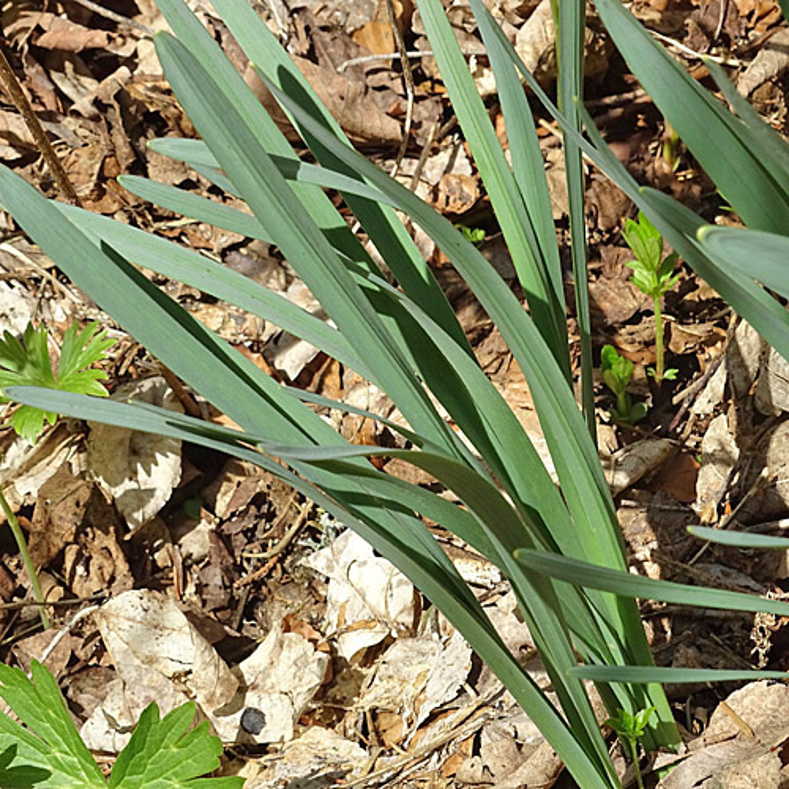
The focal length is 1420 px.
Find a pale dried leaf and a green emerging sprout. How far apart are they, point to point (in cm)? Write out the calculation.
Pale dried leaf: at (163, 655), depth ≈ 53.9 cm
Green emerging sprout: at (652, 278), depth ≈ 54.2 cm
Difference across the image ≈ 23.5 cm
Depth difference = 54.2 − 53.9 = 0.3 cm
Distance = √(difference across the image² + depth difference²) = √(23.5² + 0.3²) = 23.5 cm
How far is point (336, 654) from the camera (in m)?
0.548
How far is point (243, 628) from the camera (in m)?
0.569
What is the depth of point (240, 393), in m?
0.378
